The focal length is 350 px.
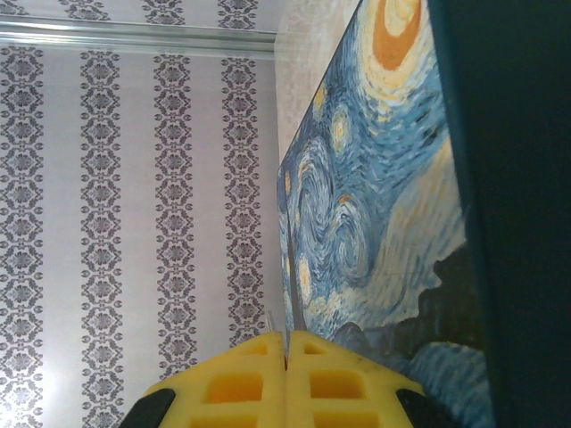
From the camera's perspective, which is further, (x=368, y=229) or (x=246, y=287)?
(x=246, y=287)

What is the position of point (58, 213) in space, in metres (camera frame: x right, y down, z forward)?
(-0.421, -0.008, 0.644)

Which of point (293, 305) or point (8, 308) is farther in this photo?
point (8, 308)

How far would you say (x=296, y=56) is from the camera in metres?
0.492

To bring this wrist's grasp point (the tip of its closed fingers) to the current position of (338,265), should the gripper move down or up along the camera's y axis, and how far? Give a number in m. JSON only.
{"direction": "up", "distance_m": 0.020}

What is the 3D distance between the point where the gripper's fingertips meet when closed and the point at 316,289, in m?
0.052

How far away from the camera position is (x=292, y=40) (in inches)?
20.26

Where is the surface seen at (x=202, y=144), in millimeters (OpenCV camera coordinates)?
(-167, -147, 701)

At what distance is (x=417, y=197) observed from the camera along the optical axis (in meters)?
0.067

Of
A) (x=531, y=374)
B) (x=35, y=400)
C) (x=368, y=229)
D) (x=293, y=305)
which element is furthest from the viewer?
(x=35, y=400)

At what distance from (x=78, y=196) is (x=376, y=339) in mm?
700

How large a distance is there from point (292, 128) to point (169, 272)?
360 mm

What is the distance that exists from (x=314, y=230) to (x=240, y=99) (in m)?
0.636

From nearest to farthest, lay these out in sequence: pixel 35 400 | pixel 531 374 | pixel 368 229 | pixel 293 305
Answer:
pixel 531 374
pixel 368 229
pixel 293 305
pixel 35 400

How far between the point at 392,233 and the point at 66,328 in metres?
0.726

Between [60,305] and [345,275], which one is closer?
[345,275]

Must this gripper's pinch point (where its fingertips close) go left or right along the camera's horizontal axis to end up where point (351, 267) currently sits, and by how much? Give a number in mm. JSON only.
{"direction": "right", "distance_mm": 19}

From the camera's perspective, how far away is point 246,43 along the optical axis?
2.330ft

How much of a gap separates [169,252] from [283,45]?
42.9 cm

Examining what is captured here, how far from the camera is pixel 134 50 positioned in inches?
26.93

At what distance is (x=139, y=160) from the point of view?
2.220 feet

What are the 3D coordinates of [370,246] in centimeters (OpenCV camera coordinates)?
(2.2, 0.7, 9.1)

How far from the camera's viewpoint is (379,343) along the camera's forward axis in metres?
0.086

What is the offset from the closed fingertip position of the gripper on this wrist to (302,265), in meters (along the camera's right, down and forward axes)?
(0.007, -0.013, 0.071)

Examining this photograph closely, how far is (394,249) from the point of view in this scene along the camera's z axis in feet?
0.256

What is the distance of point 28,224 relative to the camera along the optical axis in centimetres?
63.3

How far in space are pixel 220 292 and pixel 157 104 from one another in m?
0.389
